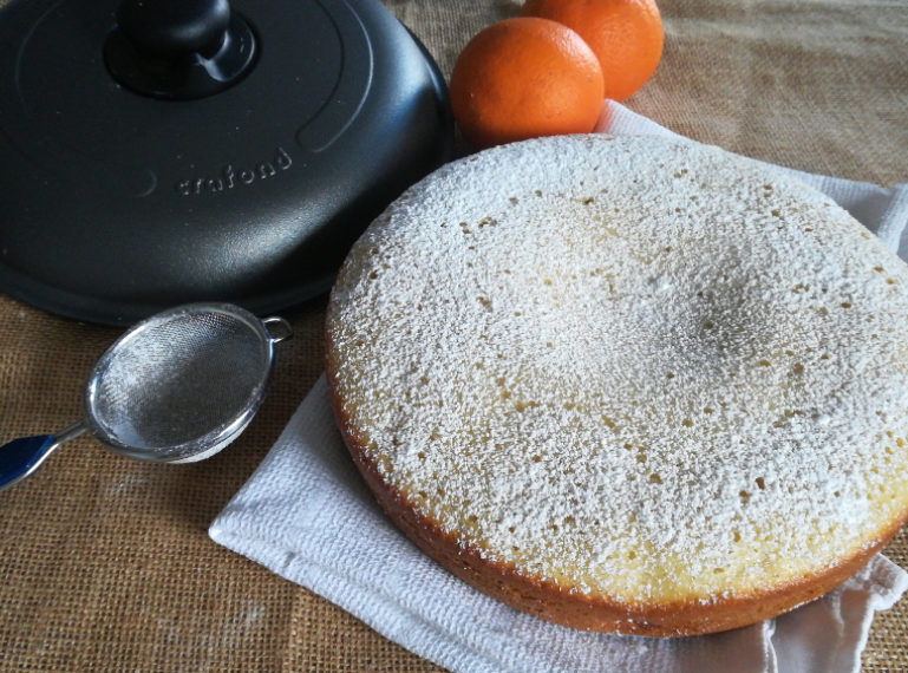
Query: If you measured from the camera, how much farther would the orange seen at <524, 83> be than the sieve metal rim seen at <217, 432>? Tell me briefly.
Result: 77 mm, approximately.
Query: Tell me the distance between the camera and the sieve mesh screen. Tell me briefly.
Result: Approximately 449 mm.
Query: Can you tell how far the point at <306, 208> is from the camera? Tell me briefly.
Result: 463 mm from the camera.
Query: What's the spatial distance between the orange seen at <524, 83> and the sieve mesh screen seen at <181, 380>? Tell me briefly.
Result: My estimate is 204 mm.
